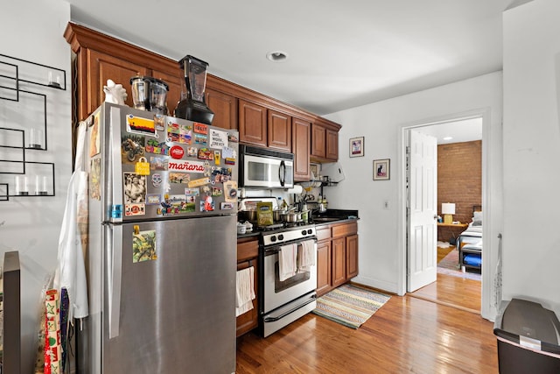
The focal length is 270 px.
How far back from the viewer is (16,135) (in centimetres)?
161

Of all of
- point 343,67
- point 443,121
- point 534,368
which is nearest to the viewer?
point 534,368

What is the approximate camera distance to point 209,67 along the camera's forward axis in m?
2.56

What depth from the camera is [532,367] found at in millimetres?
1262

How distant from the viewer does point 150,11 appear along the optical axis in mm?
1781

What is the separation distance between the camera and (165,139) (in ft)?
4.98

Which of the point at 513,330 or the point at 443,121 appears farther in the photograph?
the point at 443,121

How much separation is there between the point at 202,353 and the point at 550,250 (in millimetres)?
2234

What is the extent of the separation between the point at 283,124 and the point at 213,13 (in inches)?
60.3

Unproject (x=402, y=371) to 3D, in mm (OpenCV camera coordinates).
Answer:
(902, 1355, 1964)

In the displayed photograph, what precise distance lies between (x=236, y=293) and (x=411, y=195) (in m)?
2.59

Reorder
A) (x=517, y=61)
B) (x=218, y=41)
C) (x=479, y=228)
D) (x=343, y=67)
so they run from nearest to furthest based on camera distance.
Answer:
(x=517, y=61) → (x=218, y=41) → (x=343, y=67) → (x=479, y=228)

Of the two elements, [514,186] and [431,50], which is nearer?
[514,186]

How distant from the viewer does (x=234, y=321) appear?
1918 millimetres

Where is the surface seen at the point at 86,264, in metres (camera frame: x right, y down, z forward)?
(-1.16, 0.47, 1.61)

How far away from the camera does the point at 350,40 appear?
2150mm

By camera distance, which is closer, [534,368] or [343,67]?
[534,368]

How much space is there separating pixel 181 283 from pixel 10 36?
179cm

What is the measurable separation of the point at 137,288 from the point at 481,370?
2456 mm

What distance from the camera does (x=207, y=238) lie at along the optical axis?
1724 mm

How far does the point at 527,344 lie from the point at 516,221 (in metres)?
0.78

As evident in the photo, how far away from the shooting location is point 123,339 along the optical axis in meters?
1.38

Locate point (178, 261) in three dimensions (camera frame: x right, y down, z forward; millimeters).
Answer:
(-598, 440, 1585)
